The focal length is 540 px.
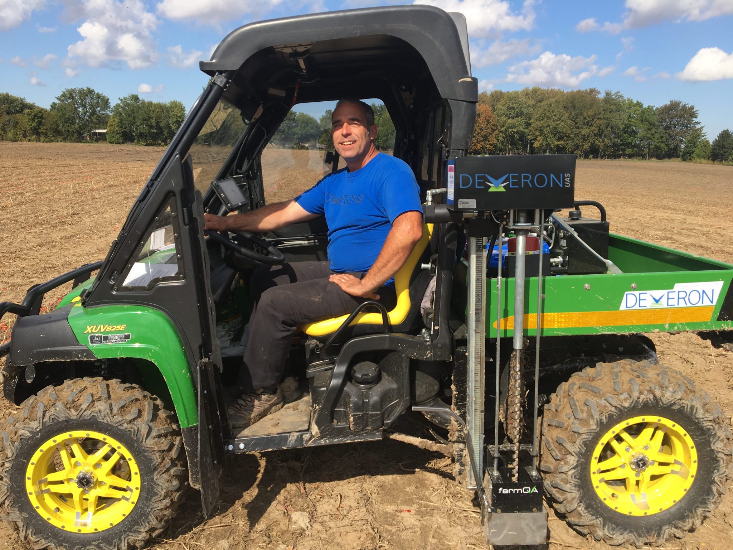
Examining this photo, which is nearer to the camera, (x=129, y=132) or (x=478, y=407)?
(x=478, y=407)

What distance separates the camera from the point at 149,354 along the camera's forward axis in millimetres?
2355

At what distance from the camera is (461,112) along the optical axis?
2225 mm

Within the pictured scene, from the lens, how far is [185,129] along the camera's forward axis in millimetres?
2291

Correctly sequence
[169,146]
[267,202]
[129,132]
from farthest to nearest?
[129,132] → [267,202] → [169,146]

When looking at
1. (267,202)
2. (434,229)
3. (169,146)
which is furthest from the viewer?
(267,202)

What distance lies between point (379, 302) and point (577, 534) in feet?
4.95

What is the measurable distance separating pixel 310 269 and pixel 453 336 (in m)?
1.05

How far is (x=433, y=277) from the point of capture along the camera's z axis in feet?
8.86

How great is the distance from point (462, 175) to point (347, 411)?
4.11 ft

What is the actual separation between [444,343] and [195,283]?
3.77 ft

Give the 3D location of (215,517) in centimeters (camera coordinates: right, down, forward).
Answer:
(-79, 126, 284)

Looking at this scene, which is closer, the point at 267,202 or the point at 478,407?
the point at 478,407

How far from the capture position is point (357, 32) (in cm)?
220

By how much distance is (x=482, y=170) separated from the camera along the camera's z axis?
2.12m

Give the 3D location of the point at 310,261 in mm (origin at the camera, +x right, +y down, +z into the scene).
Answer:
(-345, -81, 3375)

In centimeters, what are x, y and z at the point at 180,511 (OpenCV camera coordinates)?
(-98, 125, 288)

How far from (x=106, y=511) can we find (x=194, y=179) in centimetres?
160

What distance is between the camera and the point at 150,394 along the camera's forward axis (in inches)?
101

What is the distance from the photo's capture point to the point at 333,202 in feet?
9.89

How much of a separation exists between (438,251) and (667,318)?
3.66 ft

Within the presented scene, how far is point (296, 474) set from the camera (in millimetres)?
3193

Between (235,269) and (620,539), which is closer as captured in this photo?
(620,539)
